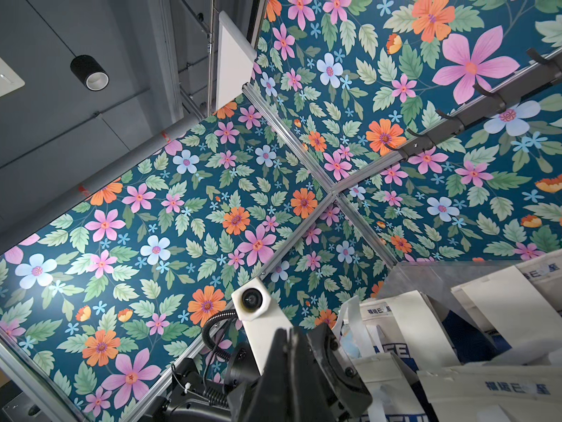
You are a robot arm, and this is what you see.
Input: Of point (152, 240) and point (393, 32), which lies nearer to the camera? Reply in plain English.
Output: Point (393, 32) is closest.
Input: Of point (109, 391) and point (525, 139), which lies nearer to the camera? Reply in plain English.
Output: Point (525, 139) is closest.
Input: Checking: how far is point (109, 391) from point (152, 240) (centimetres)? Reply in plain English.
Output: ~39.9 cm
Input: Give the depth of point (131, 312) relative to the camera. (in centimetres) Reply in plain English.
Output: I'd estimate 71.7 cm.
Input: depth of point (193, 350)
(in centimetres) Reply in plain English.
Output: 74.3 cm, roughly.
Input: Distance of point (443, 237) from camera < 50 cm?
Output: no
